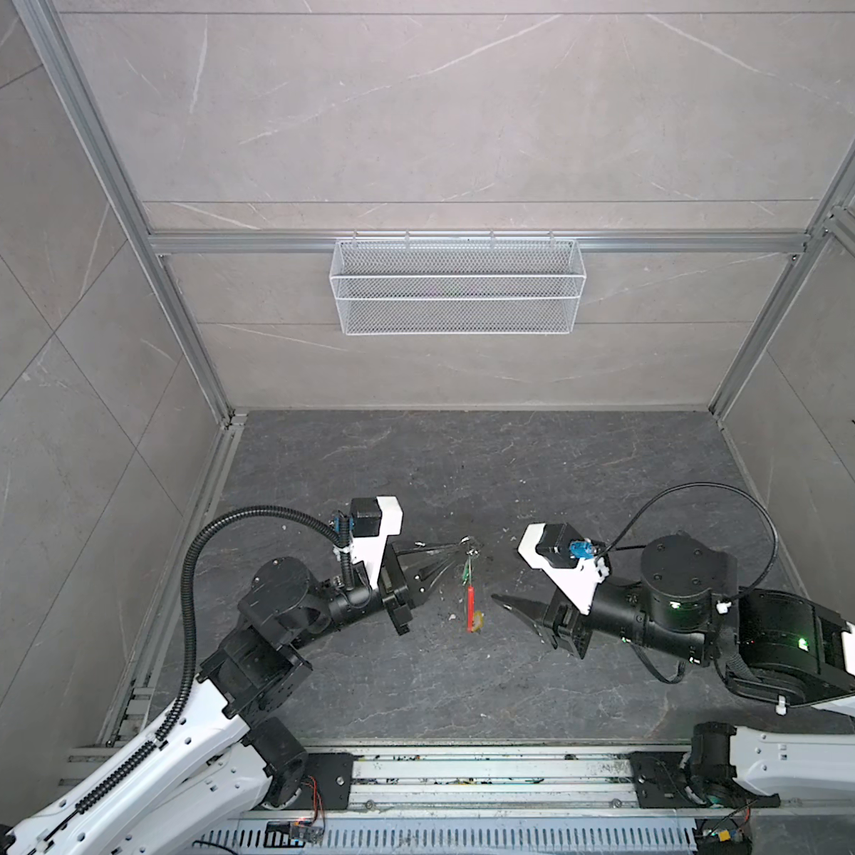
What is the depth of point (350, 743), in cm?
80.2
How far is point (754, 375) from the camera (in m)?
1.158
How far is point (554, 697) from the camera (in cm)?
82.9
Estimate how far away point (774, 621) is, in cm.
42.0
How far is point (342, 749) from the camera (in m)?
0.784
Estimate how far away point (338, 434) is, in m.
1.187
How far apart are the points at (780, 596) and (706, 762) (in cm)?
35.9
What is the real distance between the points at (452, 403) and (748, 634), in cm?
90.2
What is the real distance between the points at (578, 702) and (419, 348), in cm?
75.3
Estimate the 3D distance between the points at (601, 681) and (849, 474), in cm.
55.7
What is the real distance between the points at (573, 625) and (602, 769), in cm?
44.3
